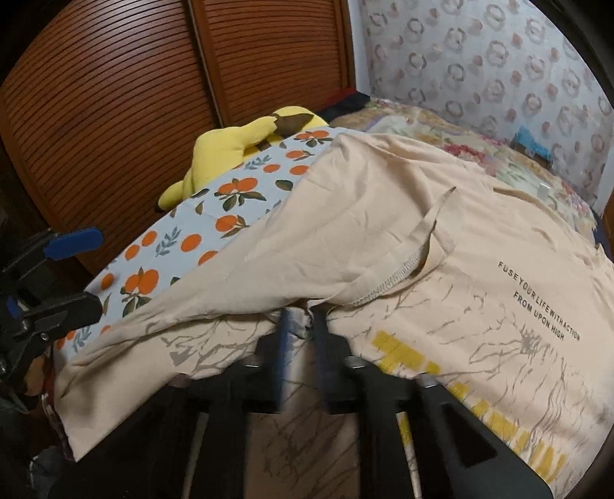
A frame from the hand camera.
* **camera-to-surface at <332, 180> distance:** 20.3 cm.
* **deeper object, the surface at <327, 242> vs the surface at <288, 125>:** The surface at <288, 125>.
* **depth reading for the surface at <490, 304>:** 11.3 cm.
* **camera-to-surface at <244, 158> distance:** 45.6 cm.
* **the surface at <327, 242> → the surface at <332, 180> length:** 7.4 cm.
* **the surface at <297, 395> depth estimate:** 10.5 cm.
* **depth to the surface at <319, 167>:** 21.4 cm.
